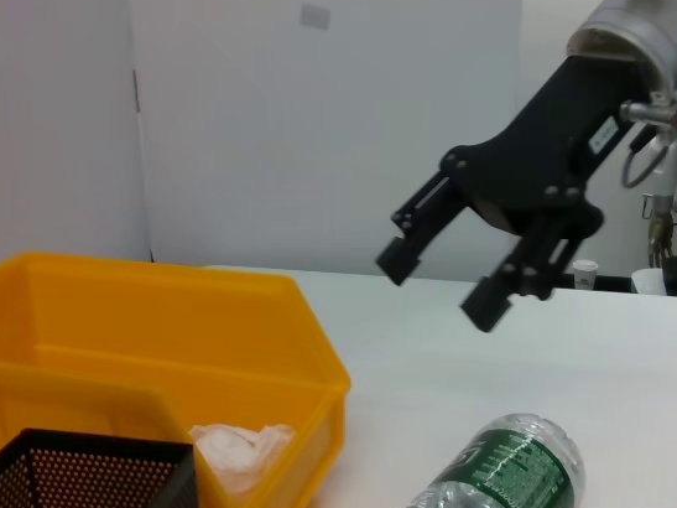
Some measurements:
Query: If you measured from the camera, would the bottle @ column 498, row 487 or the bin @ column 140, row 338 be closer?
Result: The bottle is the nearer one.
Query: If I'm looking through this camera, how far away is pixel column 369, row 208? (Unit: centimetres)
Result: Looks like 81.4 centimetres.
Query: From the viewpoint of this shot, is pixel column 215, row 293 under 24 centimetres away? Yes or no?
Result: no
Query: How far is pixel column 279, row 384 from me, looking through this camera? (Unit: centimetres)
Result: Close to 43.4 centimetres.
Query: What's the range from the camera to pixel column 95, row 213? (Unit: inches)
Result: Approximately 28.9 inches.
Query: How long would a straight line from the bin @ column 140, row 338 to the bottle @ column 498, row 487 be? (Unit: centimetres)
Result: About 23.3 centimetres apart.
